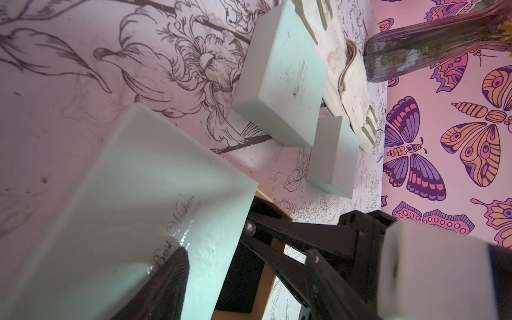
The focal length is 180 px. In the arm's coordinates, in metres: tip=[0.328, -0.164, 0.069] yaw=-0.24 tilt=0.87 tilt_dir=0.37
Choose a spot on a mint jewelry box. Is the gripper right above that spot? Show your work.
Mint jewelry box: at (139, 194)
Spot straight below the gripper: (220, 243)
Error right in the picture ≈ -0.043 m
Error up in the picture ≈ 0.035 m
Picture right, in the arm's axes = (cos(yaw), sin(yaw)) = (cos(-0.24), sin(-0.24)) = (0.971, -0.238)
Picture up, in the arm's axes = (-sin(yaw), cos(yaw)) = (0.238, 0.971)
Move = error right · picture right + error up · picture up = -0.043 · (0.971, -0.238) + 0.035 · (0.238, 0.971) = (-0.033, 0.044) m
Goal = tip + move = (0.328, -0.164) + (-0.033, 0.044) = (0.295, -0.120) m
Distance to move = √((-0.033)² + 0.044²) = 0.055 m
Lined up (within 0.02 m)? 0.055 ≥ 0.02, so no
